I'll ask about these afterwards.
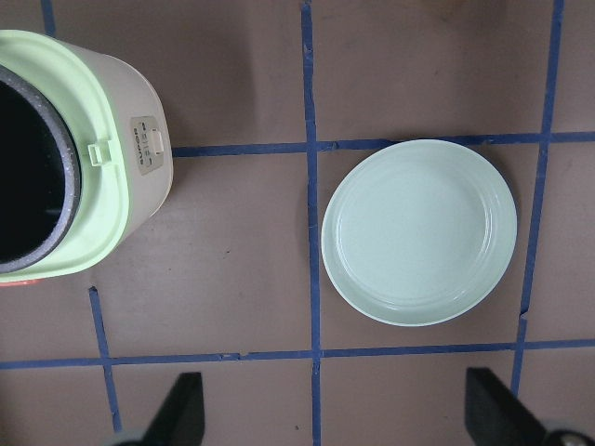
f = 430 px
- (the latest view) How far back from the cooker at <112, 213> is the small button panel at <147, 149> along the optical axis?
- The offset in depth of the small button panel at <147, 149> relative to the cooker at <112, 213> is 4.4 cm.
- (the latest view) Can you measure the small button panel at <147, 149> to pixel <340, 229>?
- A straight line from the small button panel at <147, 149> to pixel <340, 229> would be 20.7 cm long.
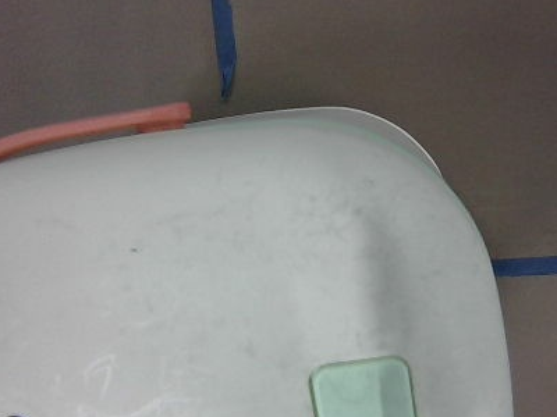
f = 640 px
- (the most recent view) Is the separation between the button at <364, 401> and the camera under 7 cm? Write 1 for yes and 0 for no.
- 0
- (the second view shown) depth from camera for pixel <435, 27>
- The camera is separated from pixel <435, 27> by 31.2 cm.
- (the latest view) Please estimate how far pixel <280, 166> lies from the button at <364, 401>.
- Measured point to point, pixel <280, 166> and the button at <364, 401> are 6.3 cm apart.
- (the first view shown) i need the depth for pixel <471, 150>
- In camera coordinates, pixel <471, 150> has a depth of 41.7 cm.
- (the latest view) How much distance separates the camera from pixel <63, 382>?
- The camera sees pixel <63, 382> at a depth of 17.4 cm.
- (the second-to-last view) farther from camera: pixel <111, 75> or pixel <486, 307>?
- Out of pixel <111, 75> and pixel <486, 307>, the one further from the camera is pixel <486, 307>.
